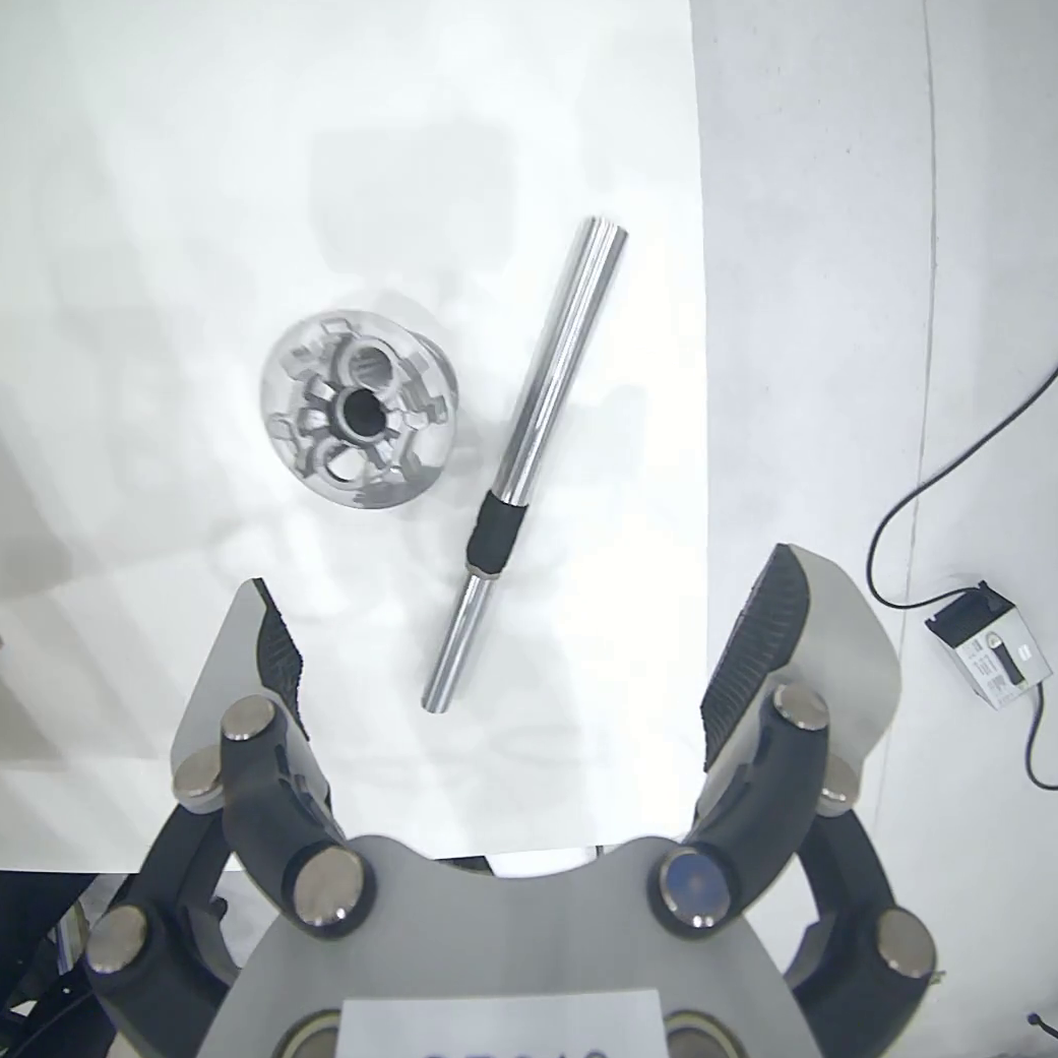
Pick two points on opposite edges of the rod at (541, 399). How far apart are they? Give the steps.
Physical size ≈ 23.7 cm
Edge pixels: (427, 710), (607, 221)
Size in pixels = √((607 - 427)² + (710 - 221)²) = 521 px
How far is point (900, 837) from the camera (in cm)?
111.8
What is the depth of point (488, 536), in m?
0.211
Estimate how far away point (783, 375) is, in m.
0.730
